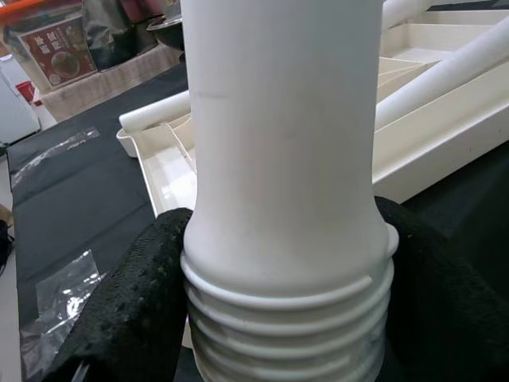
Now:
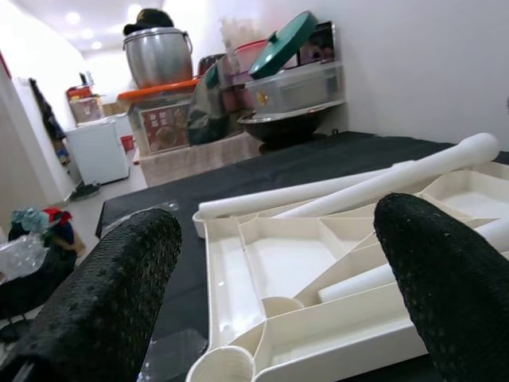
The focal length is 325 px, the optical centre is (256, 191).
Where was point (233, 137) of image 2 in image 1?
[147, 52]
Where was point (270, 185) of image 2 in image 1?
hidden
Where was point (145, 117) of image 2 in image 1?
[29, 43]
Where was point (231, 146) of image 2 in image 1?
[148, 64]
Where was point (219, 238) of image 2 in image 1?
[153, 152]
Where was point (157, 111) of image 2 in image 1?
[43, 32]
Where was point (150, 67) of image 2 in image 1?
out of view
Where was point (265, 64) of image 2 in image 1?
out of view
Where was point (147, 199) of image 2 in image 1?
[60, 135]
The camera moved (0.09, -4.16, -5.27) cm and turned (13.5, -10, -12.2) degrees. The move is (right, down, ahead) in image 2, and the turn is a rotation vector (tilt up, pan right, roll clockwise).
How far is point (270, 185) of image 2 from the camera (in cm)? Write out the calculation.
In image 1: hidden, so can't triangulate
Estimated depth ≈ 72.4 cm
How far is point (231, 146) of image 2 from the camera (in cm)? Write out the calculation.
In image 1: (148, 64)
Lens distortion: small
With the camera's turn undone = (148, 64) rotated by (-13.5, 10, 12.2) degrees = (231, 137)
Shift in y = 137 - 146 = -9 px, too small to triangulate
Estimated depth ≈ 147.1 cm
